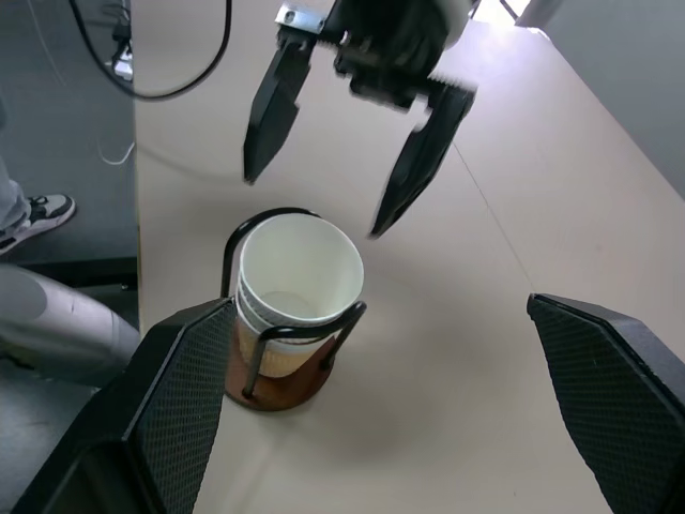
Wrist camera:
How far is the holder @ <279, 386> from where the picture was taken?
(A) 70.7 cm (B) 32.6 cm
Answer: (B)
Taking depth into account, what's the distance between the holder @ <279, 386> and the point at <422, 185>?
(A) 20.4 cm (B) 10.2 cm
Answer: (A)
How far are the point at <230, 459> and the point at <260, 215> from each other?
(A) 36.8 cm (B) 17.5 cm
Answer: (B)
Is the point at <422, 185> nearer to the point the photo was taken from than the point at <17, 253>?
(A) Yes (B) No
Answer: (A)
